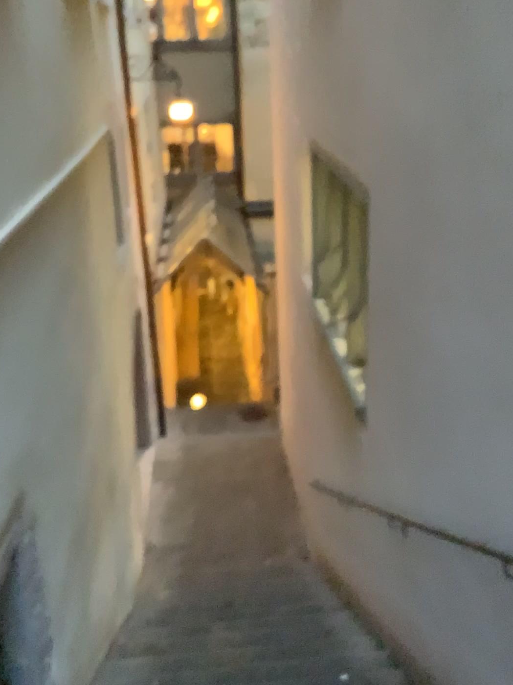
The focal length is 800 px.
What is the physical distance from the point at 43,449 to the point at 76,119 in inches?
80.6

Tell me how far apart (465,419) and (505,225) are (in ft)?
2.72

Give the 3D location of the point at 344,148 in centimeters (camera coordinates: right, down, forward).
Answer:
(53, -117, 477)

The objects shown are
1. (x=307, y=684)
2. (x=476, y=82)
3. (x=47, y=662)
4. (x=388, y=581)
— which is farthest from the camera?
(x=388, y=581)

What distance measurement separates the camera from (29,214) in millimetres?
3082

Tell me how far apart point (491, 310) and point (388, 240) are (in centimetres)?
130

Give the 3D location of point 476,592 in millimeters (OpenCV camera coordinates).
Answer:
(807, 916, 2892)

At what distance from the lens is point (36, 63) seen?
345cm

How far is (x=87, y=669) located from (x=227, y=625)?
107 cm

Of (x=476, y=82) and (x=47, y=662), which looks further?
(x=47, y=662)

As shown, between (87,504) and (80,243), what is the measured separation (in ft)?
4.51

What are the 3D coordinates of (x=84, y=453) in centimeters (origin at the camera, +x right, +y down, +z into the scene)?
(-88, 57, 411)

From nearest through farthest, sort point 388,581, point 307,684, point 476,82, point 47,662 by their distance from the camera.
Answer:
point 476,82
point 47,662
point 307,684
point 388,581

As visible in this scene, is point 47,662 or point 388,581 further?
point 388,581

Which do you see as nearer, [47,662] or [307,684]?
[47,662]

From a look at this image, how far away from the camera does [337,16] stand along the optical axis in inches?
181

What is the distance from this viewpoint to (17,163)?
3.06 meters

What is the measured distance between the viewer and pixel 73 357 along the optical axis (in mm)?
3932

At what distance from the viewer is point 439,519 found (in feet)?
10.9

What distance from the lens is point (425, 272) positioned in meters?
3.29

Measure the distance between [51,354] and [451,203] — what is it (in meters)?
1.72

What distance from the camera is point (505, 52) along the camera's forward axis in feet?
7.45

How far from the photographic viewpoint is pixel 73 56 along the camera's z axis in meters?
4.41
